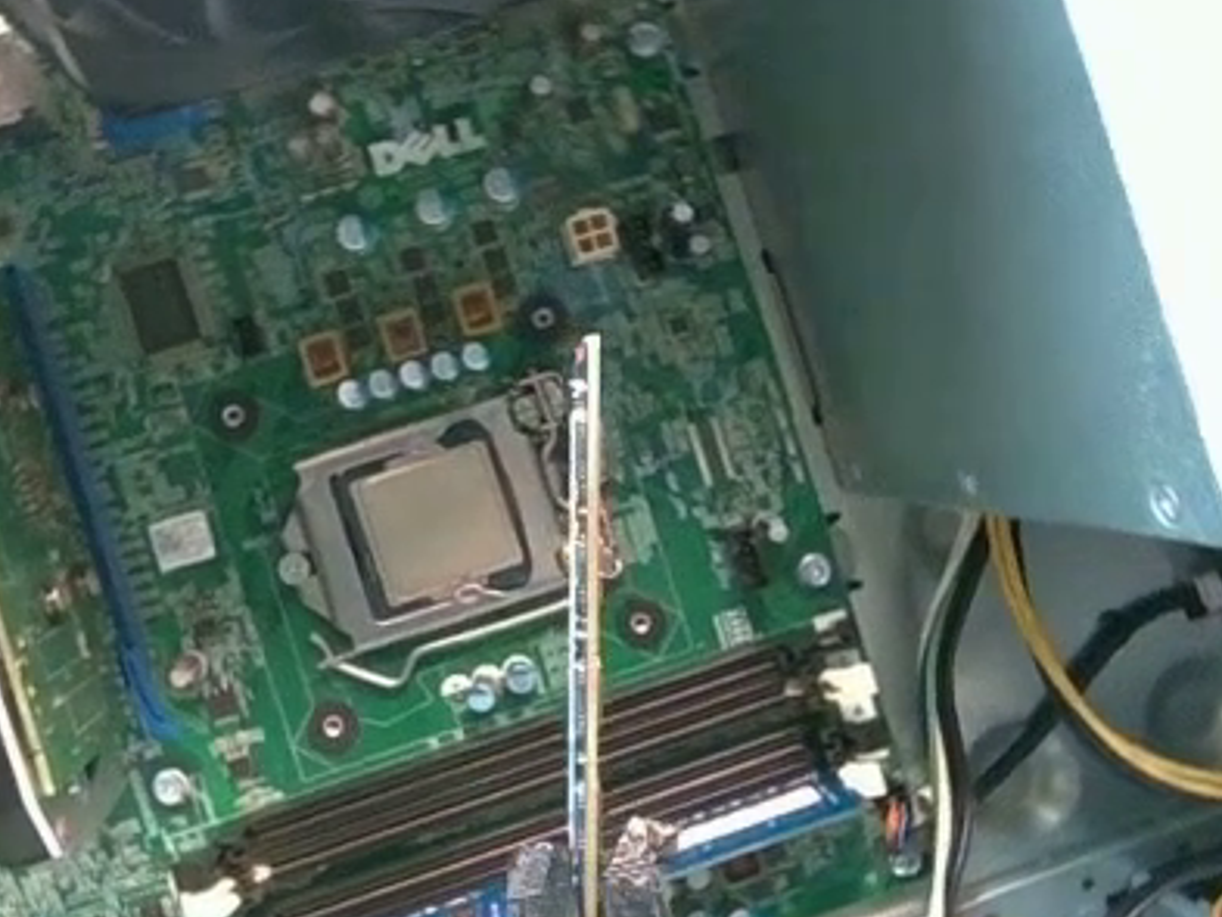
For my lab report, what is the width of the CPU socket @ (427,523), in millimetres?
55
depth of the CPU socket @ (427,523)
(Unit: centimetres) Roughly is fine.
28
